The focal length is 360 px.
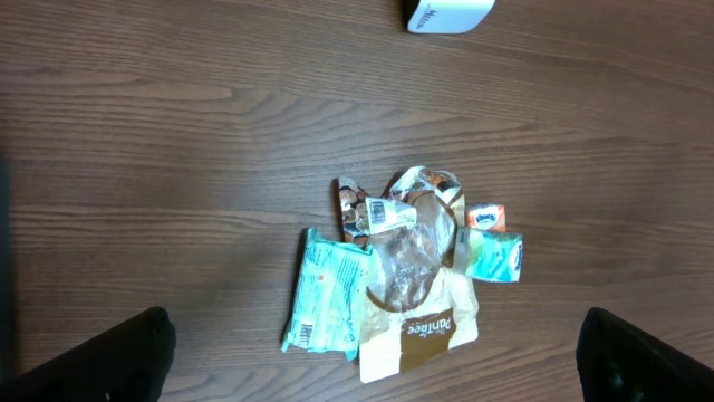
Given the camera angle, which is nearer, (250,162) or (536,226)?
(250,162)

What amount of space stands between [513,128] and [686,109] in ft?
1.042

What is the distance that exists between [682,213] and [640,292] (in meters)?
0.140

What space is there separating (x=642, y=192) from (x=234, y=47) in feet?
1.876

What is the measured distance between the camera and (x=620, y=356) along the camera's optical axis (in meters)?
0.078

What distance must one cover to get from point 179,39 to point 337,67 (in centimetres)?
15.8

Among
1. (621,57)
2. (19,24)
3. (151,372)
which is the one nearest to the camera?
(151,372)

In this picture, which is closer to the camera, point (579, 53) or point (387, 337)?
point (387, 337)

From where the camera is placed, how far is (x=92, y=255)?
1.072 ft

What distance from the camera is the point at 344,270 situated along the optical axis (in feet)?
1.181

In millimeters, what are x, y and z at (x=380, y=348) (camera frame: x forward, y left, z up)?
(377, -23, -153)

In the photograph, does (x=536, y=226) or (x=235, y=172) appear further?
(x=536, y=226)

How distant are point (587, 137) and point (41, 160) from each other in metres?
0.618

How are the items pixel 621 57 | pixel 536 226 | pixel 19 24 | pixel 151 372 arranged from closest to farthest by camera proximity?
pixel 151 372, pixel 19 24, pixel 536 226, pixel 621 57

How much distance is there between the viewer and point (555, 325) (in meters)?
0.471

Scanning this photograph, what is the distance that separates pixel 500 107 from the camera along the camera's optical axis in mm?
450

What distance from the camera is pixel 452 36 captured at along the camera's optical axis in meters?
0.433

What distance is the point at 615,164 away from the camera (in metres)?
0.502

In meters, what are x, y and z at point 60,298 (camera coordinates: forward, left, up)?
(0.320, 0.266, -0.086)

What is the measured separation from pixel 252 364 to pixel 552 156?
0.438 meters

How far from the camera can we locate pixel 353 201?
0.365 m

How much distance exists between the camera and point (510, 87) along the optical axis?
0.455 metres

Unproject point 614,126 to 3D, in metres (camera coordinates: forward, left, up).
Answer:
(0.503, -0.358, 0.106)
